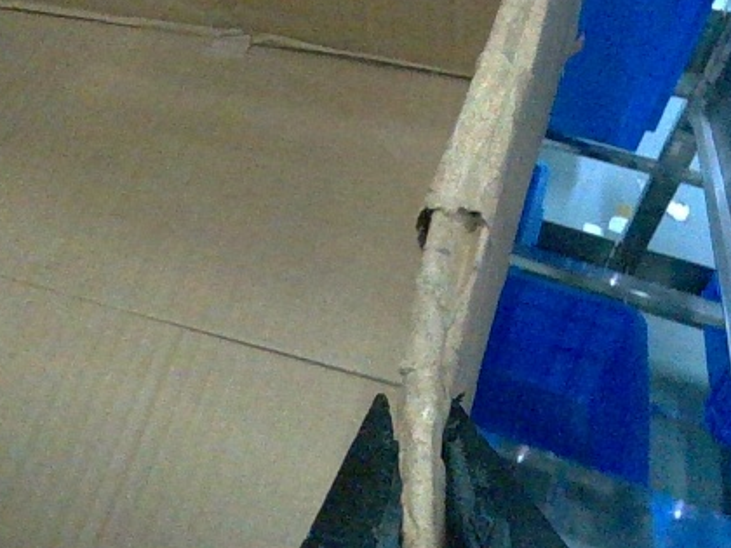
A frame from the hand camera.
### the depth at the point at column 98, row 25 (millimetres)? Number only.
357

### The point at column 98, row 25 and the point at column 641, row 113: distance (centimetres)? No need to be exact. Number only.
51

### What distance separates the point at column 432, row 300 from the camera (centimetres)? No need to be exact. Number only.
8

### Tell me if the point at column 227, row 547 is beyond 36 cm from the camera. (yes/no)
no

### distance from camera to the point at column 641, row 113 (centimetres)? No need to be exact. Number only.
66

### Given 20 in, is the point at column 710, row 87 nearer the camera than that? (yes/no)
no

